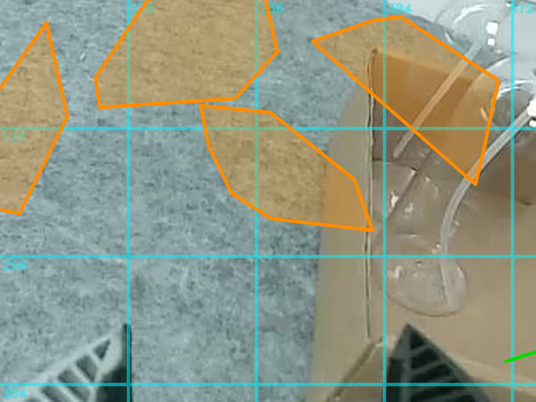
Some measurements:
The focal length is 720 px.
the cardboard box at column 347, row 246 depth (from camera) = 0.251 metres
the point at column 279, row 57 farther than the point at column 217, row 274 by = 0.129 metres
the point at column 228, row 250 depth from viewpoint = 0.279 metres
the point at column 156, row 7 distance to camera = 0.398 metres
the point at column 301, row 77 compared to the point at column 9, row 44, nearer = the point at column 9, row 44
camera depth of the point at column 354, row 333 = 0.211 metres
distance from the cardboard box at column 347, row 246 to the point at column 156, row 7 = 0.210 metres
